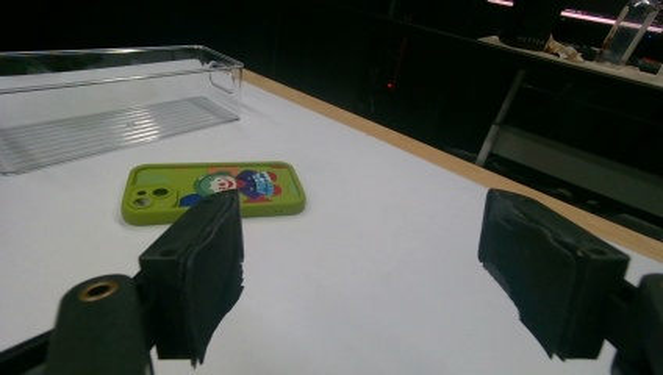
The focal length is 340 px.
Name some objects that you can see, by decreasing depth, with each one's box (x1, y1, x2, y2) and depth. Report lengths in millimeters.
- clear bottle: [596, 0, 660, 67], 982 mm
- clear plastic bin: [0, 45, 242, 175], 374 mm
- green phone case: [122, 161, 305, 225], 285 mm

